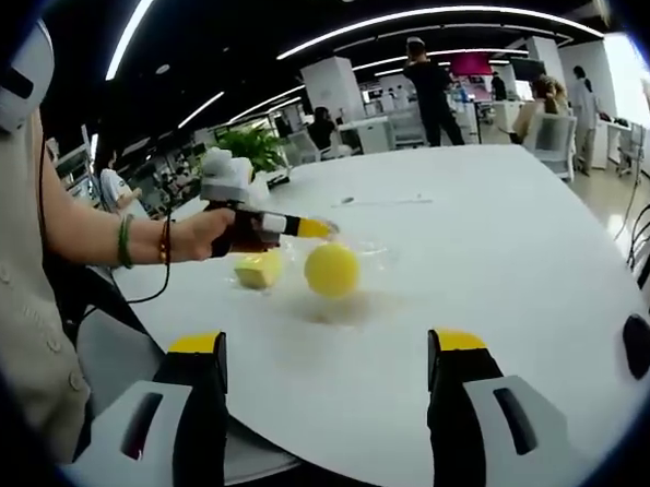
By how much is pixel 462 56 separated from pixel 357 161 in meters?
2.807

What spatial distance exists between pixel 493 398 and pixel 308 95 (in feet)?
19.783

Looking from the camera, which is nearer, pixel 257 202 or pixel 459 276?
pixel 459 276

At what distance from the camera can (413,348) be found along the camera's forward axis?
242 mm

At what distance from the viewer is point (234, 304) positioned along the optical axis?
41.8cm

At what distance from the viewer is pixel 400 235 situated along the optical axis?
0.450 meters

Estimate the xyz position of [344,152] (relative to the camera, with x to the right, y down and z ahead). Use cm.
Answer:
(29.5, -137.3, 327.9)

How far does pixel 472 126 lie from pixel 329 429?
3739 millimetres

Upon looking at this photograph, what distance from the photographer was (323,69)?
435.7 cm

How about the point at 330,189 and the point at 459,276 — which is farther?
the point at 330,189

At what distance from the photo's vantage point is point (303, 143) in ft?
9.678

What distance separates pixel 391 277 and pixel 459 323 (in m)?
0.139

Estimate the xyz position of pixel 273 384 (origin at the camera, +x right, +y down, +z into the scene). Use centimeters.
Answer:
(-6.6, 18.3, 25.2)

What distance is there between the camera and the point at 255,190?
0.892 m

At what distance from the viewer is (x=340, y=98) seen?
4625mm

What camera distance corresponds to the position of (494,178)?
0.528 metres

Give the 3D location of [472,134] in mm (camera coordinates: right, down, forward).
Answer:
(2130, -1544, 2555)

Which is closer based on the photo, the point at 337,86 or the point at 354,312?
the point at 354,312

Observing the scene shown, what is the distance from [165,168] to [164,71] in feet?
10.248

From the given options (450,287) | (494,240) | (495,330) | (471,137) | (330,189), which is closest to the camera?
(495,330)

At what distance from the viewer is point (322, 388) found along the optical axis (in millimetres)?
234

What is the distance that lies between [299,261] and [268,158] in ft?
1.866

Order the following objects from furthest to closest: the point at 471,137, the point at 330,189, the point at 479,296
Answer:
the point at 471,137, the point at 330,189, the point at 479,296
